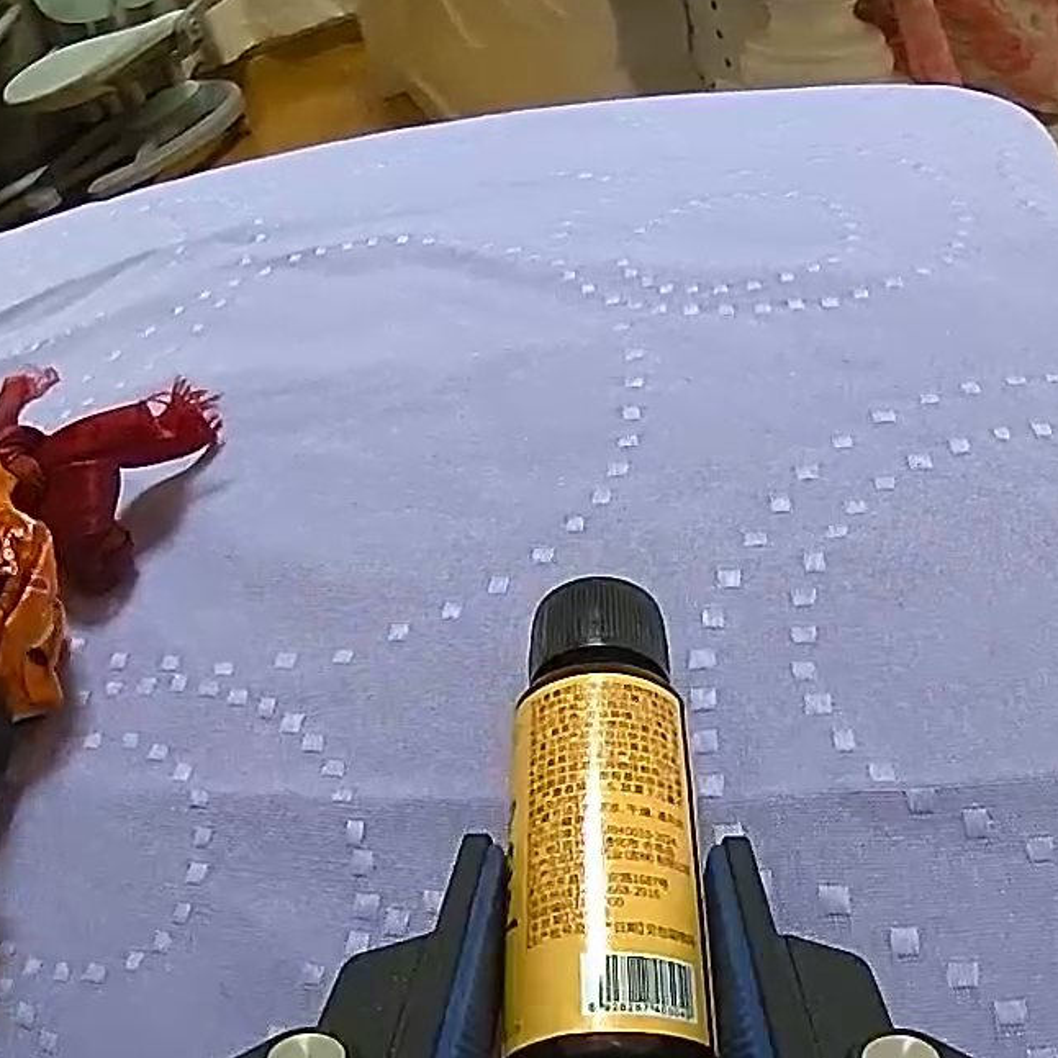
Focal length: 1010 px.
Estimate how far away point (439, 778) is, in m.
0.147
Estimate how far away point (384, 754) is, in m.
0.151
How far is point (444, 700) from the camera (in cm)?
15.6
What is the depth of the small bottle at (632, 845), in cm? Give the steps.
Actual size ≈ 2.2 cm
Endpoints: (508, 855), (699, 841)
Apparent size = √((699 - 508)² + (855 - 841)²) = 192 px
Depth = focal length · actual size / apparent size = 1010 · 2.2 / 192 = 11.6 cm
